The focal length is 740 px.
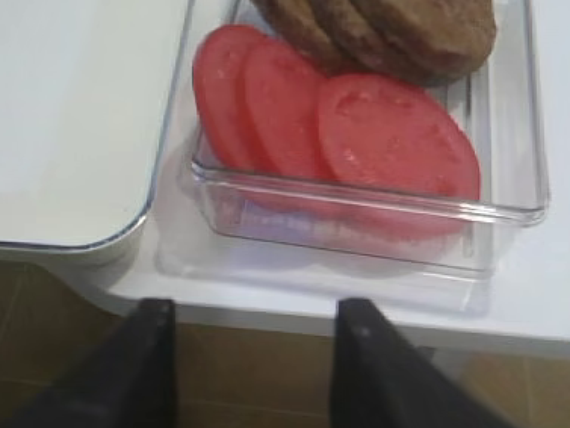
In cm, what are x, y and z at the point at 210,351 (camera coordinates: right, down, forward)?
(-11.5, 21.3, 114.2)

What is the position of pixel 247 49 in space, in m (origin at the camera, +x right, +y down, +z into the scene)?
(-0.016, -0.071, 0.318)

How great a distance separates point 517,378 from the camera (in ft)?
3.657

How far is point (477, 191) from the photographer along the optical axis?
0.307 meters

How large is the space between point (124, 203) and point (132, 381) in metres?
0.243

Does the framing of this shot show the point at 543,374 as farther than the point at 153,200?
Yes

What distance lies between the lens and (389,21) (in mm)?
312

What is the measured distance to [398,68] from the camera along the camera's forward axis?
0.325 m

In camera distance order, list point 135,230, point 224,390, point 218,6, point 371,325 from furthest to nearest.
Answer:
1. point 224,390
2. point 218,6
3. point 135,230
4. point 371,325

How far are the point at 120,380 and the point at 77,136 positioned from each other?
27.5cm

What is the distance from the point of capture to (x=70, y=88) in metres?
0.361

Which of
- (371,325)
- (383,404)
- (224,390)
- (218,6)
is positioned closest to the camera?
(383,404)

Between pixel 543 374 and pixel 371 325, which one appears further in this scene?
pixel 543 374

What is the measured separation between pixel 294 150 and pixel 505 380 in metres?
0.914

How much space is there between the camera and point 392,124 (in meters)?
0.314

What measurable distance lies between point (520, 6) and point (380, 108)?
4.39 inches

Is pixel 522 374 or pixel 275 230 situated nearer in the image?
pixel 275 230

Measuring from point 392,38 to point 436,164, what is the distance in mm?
57

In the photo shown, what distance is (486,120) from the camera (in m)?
0.353

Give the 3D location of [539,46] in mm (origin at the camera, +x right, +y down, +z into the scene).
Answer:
(132, -87, 389)

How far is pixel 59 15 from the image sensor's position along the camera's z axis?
38.8 cm

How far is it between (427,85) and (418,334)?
0.114 meters

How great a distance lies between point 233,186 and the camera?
0.279 meters
